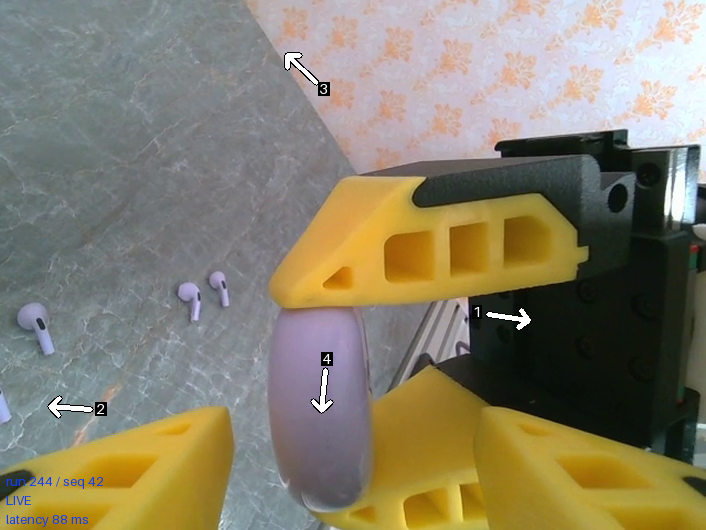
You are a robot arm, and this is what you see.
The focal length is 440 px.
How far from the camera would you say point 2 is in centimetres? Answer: 25.4 centimeters
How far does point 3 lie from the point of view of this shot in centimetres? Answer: 75.8 centimeters
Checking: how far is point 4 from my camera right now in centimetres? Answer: 7.9 centimeters
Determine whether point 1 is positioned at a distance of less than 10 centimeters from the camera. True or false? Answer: false
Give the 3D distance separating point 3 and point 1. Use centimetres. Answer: 74.9 centimeters
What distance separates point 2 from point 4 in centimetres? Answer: 25.1 centimeters
